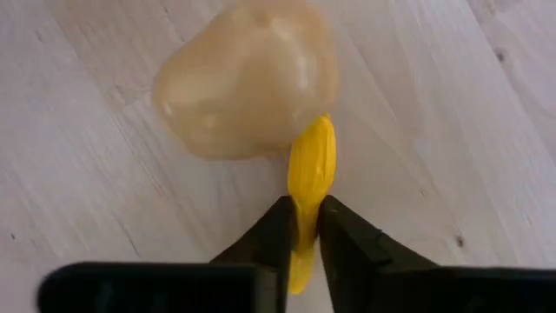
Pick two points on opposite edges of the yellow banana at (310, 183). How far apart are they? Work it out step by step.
True size: about 6.1 cm
Edges: (303, 289), (315, 120)
Size in the image = sqrt((315 - 303)^2 + (289 - 120)^2) = 169 px
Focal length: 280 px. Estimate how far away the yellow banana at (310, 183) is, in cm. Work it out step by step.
Distance from the camera = focal length * true size / size in the image = 280 * 6.1 / 169 = 10.1 cm
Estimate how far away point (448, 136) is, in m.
0.107
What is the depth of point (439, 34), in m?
0.106
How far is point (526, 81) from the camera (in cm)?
10.8
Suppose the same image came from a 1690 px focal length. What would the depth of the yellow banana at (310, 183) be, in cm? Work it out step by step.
Distance from the camera = focal length * true size / size in the image = 1690 * 6.1 / 169 = 61.0 cm
